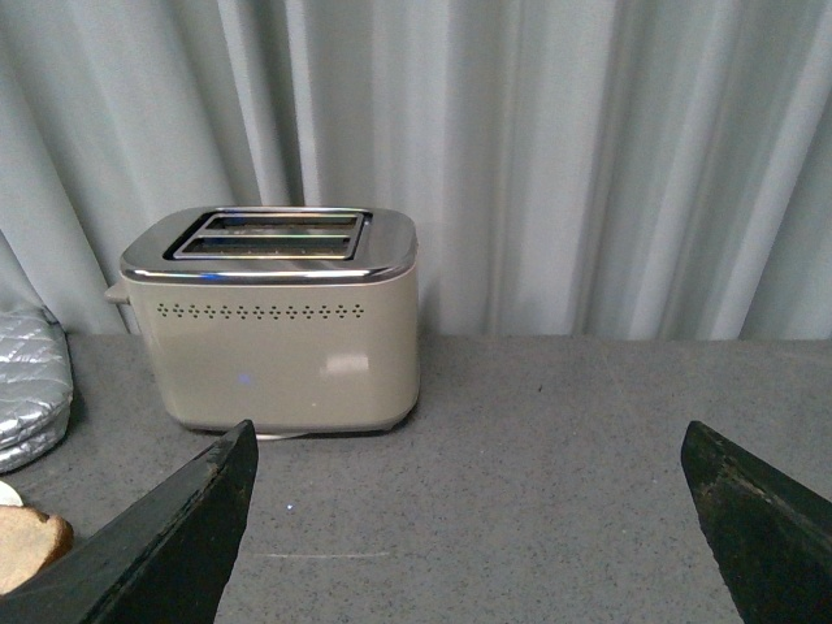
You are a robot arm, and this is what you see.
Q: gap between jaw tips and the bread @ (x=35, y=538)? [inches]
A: 16.6 inches
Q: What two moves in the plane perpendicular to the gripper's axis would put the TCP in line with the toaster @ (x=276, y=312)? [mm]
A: 122 millimetres left and 135 millimetres down
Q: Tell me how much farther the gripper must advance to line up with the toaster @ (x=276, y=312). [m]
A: 0.288 metres
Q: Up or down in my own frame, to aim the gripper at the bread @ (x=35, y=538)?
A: down
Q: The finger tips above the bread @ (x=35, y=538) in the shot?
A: yes
